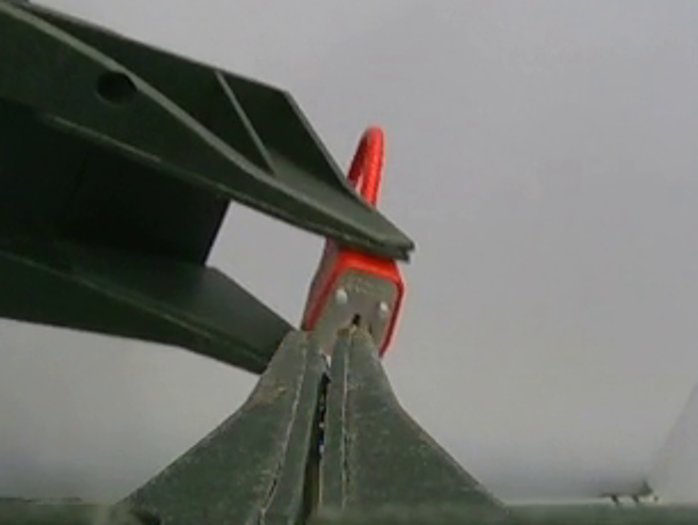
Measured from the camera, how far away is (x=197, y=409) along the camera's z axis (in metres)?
0.84

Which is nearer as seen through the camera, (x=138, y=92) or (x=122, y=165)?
(x=138, y=92)

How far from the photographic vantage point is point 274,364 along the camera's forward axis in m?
0.13

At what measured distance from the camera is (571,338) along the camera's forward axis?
36.31 inches

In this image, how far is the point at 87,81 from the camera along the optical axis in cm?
21.2

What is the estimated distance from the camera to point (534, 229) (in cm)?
83.5

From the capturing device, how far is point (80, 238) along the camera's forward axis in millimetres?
251

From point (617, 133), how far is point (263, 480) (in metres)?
0.77

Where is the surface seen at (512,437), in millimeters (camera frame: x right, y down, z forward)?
(177, 189, 974)

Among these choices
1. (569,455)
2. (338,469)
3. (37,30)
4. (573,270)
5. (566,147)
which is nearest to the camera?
(338,469)

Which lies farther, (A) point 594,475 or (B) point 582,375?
(A) point 594,475

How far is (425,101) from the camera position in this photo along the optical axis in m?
0.73

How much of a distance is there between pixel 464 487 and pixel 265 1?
0.62 metres

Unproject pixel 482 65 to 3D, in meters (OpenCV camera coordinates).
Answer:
(0.110, -0.162, 0.730)

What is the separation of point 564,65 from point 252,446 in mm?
708

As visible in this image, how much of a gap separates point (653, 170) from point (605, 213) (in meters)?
0.06

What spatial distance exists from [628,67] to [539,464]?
0.47 m

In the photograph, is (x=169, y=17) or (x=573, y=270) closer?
(x=169, y=17)

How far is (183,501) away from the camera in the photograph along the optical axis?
8.1 cm

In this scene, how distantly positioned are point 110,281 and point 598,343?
782mm

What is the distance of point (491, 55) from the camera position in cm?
72.8

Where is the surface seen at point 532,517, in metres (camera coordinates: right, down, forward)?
(0.007, 0.010, 0.034)

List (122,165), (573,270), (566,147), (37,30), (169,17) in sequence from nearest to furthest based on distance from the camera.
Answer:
(37,30) < (122,165) < (169,17) < (566,147) < (573,270)
